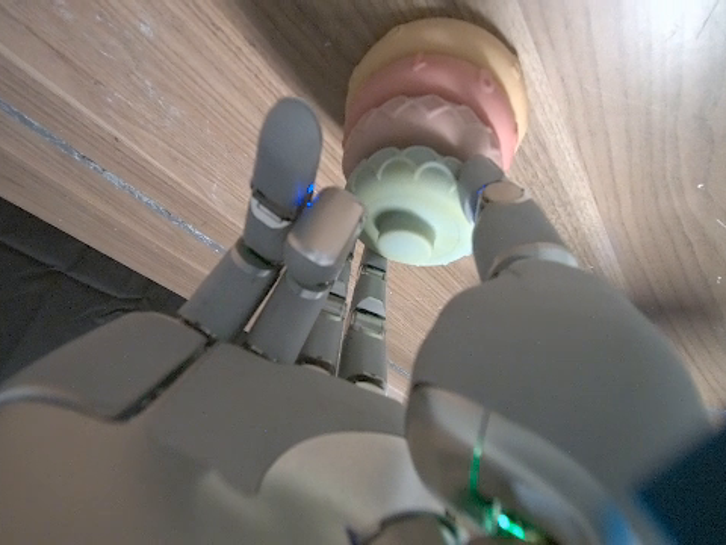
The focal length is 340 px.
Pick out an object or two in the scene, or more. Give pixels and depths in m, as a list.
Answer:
- pale green scalloped disk [419, 211]: 0.133 m
- wider peach-coloured disk [439, 61]: 0.139 m
- pink disk [407, 115]: 0.135 m

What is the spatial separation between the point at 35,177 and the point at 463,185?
0.486 meters

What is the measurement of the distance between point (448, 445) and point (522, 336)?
0.77 inches

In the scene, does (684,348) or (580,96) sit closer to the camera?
(580,96)

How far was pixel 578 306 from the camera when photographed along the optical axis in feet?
0.187

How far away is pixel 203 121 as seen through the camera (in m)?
0.236

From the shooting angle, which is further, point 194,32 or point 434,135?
point 194,32

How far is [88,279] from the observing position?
499 millimetres

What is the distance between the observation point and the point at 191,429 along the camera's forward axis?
0.055m

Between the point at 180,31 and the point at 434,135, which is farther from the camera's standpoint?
the point at 180,31

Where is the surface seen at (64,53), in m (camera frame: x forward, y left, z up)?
(0.218, 0.198, 0.134)

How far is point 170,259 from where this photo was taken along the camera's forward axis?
46.7cm

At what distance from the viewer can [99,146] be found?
0.292 metres

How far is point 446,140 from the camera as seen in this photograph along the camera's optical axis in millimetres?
133

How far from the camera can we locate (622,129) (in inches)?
6.78

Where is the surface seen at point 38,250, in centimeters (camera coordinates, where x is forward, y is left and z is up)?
(46.1, 46.5, 2.9)

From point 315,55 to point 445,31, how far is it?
70 mm

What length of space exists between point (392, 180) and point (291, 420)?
0.092m
